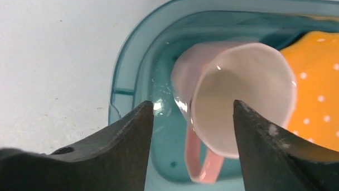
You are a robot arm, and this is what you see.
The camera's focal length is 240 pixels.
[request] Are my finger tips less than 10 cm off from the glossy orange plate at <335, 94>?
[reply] no
